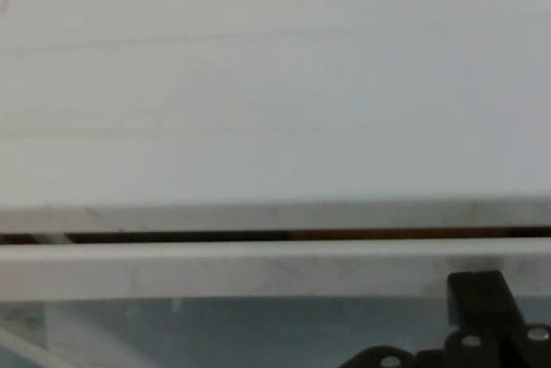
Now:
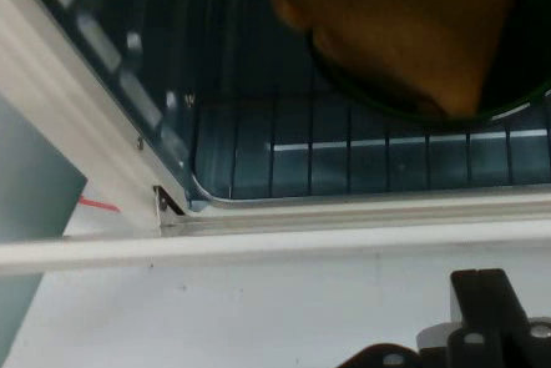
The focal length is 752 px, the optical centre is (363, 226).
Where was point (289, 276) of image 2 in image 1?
out of view
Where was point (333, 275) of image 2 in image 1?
out of view
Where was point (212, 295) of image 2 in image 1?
out of view
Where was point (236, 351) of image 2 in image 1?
out of view
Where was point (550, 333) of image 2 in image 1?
on the gripper
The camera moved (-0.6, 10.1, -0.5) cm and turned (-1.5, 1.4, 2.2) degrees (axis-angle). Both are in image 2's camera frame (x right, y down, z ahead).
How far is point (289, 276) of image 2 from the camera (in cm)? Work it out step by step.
Same point in image 1: out of view, so can't triangulate
Depth by eye ≈ 47.8 cm
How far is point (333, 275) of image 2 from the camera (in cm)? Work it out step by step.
Same point in image 1: out of view, so can't triangulate
Depth by eye ≈ 47.4 cm
